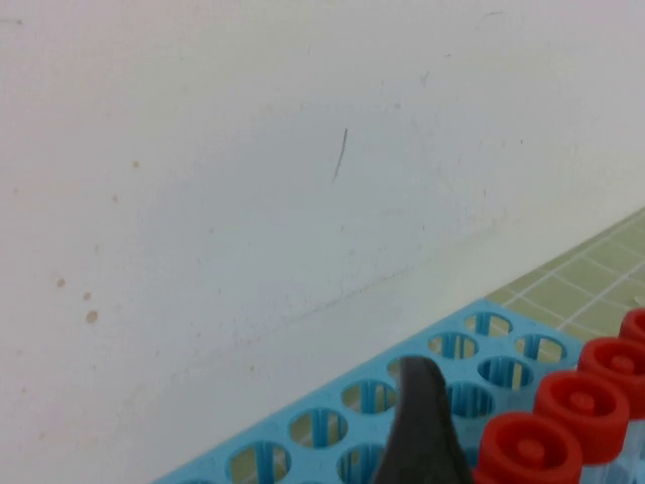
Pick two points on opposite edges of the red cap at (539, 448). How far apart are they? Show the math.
True span ≈ 3.1 cm
Edge pixels: (480, 448), (579, 448)
Apparent span = 579 - 480 = 99 px
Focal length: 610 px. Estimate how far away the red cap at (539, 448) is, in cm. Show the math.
Distance from the camera = focal length × true span / apparent span = 610 × 3.1 / 99 = 19.1 cm
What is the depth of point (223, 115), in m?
0.254
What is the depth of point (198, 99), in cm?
24.4
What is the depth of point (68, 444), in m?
0.260
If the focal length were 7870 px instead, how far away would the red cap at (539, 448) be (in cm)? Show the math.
Distance from the camera = focal length × true span / apparent span = 7870 × 3.1 / 99 = 246.4 cm
